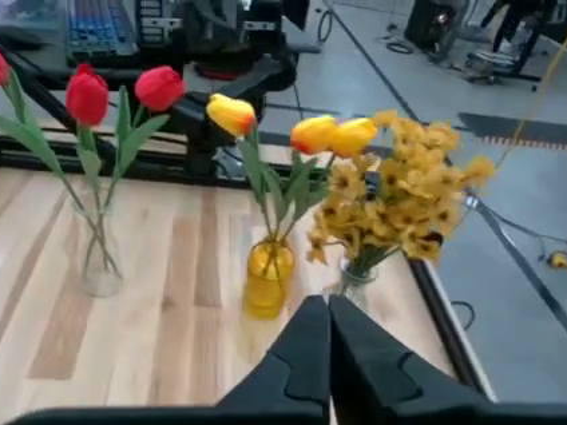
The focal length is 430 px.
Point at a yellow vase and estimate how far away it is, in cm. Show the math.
Position in the image: (272, 255)
Edges: (247, 276), (289, 281)
Apparent span = sqrt((289 - 247)^2 + (281 - 276)^2) = 42 px
Actual span: about 5.6 cm
Depth = focal length * actual span / apparent span = 430 * 5.6 / 42 = 57.3 cm
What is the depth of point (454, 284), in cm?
216.3
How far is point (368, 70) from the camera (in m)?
4.18
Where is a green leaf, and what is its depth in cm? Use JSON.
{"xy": [4, 124], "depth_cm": 41.6}
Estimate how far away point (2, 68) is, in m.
0.39
